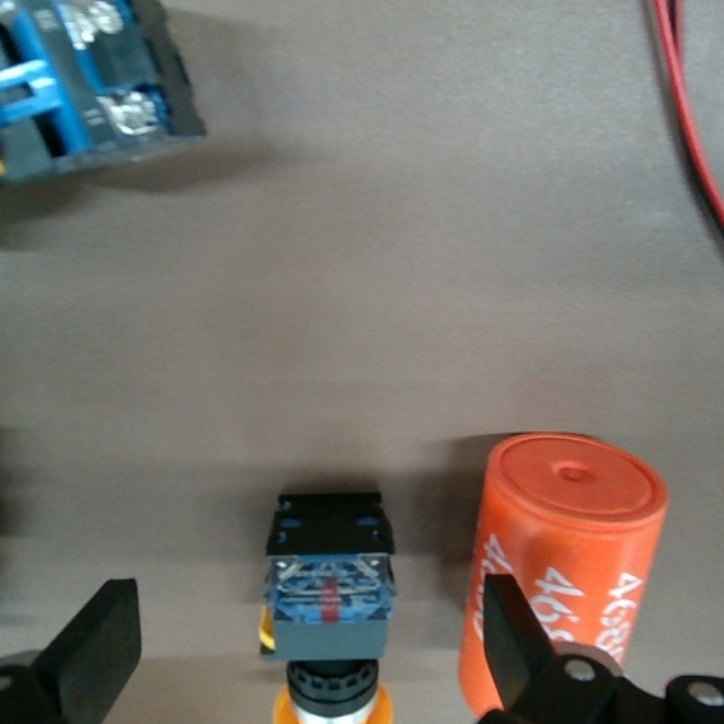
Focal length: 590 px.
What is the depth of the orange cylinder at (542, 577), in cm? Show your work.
Actual size ≈ 4.3 cm
Edges: (472, 567), (641, 593)
Size in the image = √((641 − 472)² + (593 − 567)²) = 171 px
Distance from the camera = focal length × actual size ÷ size in the image = 590 × 4.3 ÷ 171 = 14.8 cm
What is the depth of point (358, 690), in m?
0.176
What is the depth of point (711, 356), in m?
0.167
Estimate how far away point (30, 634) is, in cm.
19.9
